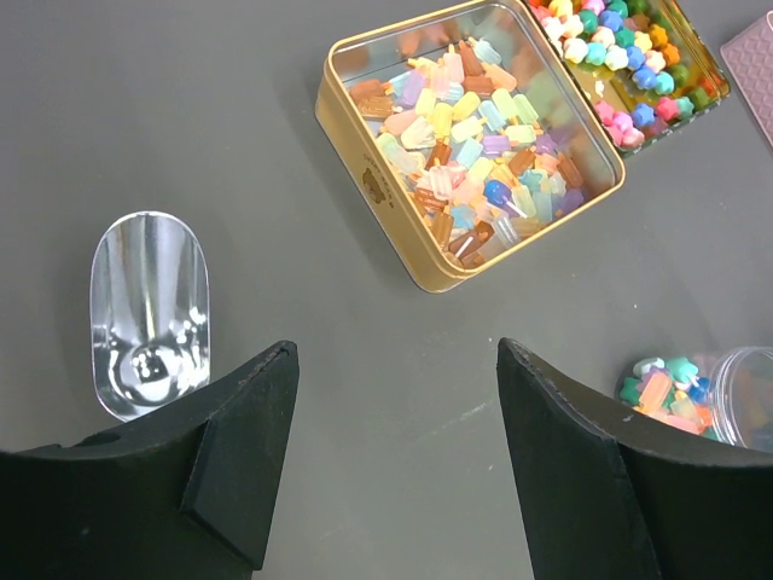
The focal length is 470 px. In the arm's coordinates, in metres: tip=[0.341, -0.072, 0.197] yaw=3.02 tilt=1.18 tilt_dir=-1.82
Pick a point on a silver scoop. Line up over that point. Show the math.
Silver scoop: at (149, 268)
Where the gripper would land: (321, 393)
Offset right in the picture ≈ -0.102 m
Offset up in the picture ≈ 0.059 m
Picture right, in the arm's axes = (cos(yaw), sin(yaw)) = (cos(3.02), sin(3.02)) = (-0.993, 0.121)
Picture up, in the arm's axes = (-sin(yaw), cos(yaw)) = (-0.121, -0.993)
Move = offset right * picture right + offset up * picture up = -0.102 * (-0.993, 0.121) + 0.059 * (-0.121, -0.993) = (0.094, -0.071) m
Goal = tip + move = (0.341, -0.072) + (0.094, -0.071) = (0.435, -0.143) m
Length of the move = sqrt(0.094^2 + (-0.071)^2) = 0.118 m
Lined up before the move (within 0.02 m)? 0.118 >= 0.02, so no
